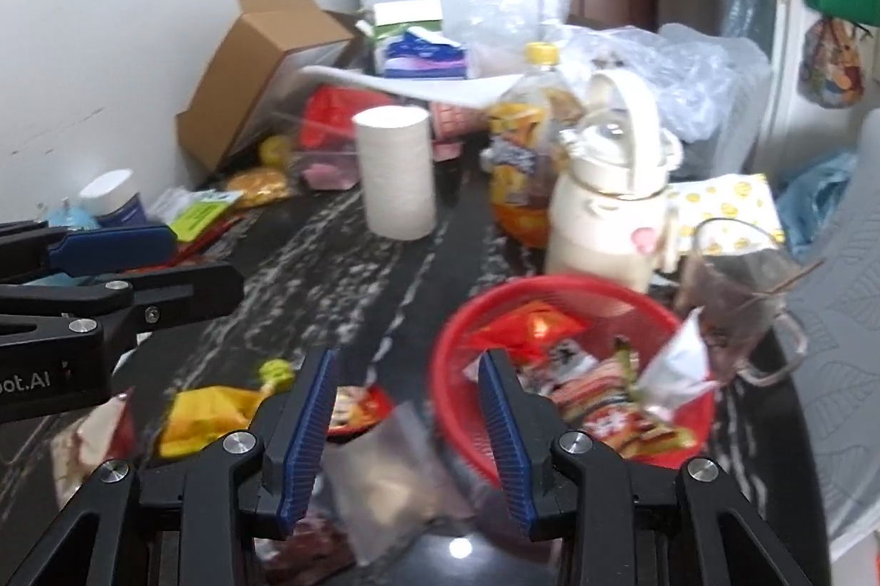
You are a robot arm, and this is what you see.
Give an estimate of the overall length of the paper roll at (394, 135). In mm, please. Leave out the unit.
141
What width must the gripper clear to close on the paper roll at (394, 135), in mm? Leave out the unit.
73
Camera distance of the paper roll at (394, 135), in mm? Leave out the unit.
403
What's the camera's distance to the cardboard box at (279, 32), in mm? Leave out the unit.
518
